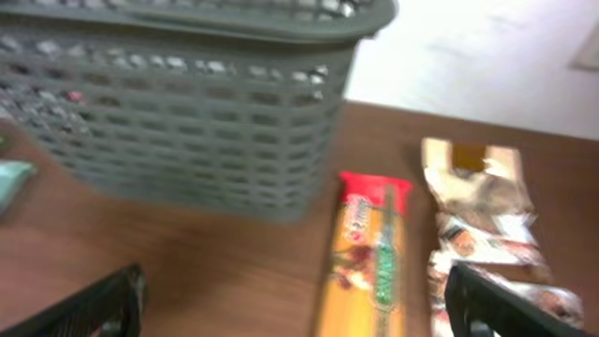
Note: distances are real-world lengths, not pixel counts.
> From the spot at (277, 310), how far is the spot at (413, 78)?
My estimate is 47.9 cm.
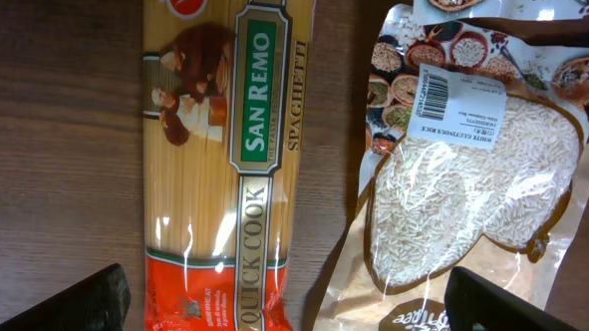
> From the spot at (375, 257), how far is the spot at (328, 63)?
My estimate is 11.9 cm.
